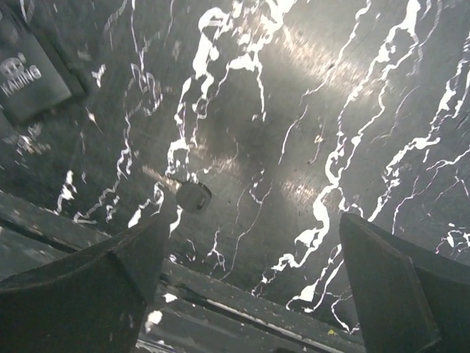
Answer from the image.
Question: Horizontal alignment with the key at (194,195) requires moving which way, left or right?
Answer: Left

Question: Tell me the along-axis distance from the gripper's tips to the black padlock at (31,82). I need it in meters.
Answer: 0.117 meters

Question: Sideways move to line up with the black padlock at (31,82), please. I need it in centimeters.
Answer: Left by 15.2 centimeters

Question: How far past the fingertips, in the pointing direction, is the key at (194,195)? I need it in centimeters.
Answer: 8.8 centimeters

